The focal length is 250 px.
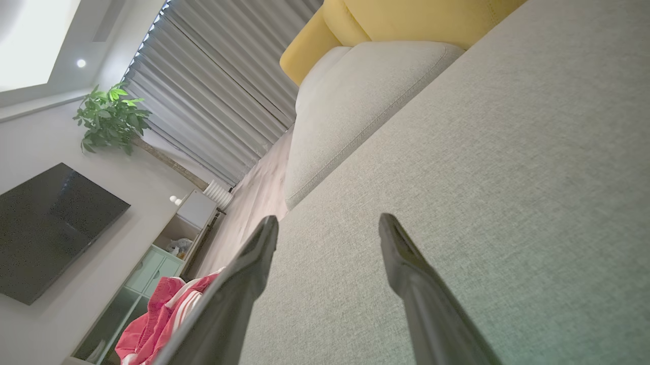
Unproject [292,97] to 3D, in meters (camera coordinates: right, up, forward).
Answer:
(-0.457, 1.470, 3.468)

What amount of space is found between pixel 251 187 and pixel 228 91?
146.6 centimetres

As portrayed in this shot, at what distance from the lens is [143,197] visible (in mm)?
2820

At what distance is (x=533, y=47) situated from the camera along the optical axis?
0.24 metres

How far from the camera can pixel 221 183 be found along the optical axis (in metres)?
4.04

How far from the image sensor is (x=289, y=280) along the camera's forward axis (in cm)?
29.1

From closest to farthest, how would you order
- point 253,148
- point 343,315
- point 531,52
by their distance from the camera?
point 343,315 < point 531,52 < point 253,148

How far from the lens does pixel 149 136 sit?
3530 mm

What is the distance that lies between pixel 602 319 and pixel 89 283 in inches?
111.14

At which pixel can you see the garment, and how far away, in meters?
[162,315], 0.485 meters

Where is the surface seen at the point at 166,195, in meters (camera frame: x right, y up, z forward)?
(-1.963, 0.091, 3.069)

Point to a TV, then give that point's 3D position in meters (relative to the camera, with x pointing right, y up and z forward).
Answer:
(46, 228), at (-2.197, -0.206, 1.871)

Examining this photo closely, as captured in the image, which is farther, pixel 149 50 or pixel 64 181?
pixel 149 50

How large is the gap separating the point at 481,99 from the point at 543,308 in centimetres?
20.4

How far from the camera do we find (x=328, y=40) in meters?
2.38

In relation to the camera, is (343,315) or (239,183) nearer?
(343,315)

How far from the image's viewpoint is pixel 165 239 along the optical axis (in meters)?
2.68

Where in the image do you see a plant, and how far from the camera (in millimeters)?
[109,116], 2685 millimeters

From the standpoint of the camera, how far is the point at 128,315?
1799 mm

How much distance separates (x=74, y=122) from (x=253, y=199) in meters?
2.31
